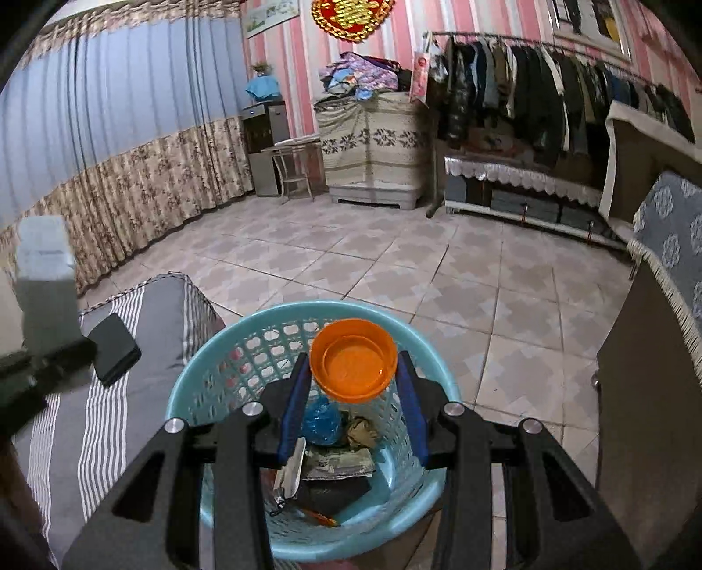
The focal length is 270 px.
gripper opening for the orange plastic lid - 3.7 cm
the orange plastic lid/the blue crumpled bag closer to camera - the orange plastic lid
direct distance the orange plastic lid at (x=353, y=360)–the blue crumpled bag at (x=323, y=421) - 25.0 cm
